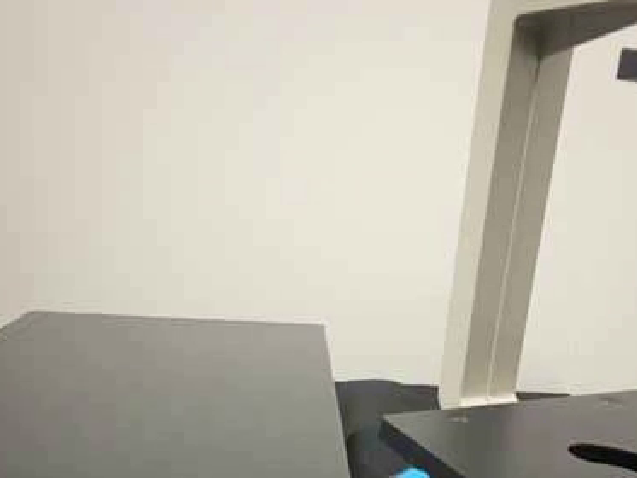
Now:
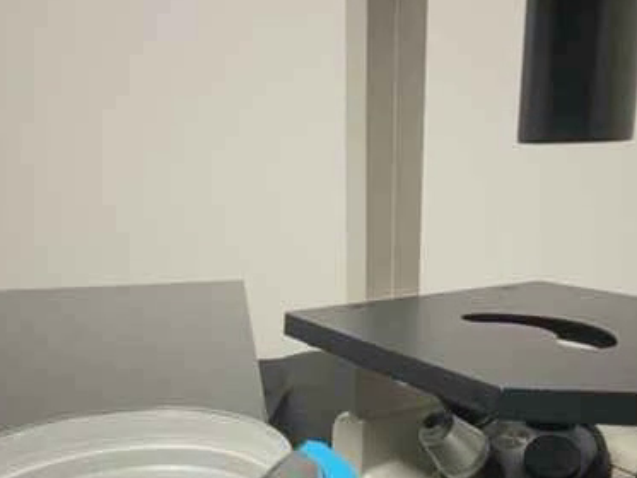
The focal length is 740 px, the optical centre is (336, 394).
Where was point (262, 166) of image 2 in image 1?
[319, 236]
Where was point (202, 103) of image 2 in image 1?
[268, 170]
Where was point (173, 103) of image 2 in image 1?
[240, 168]
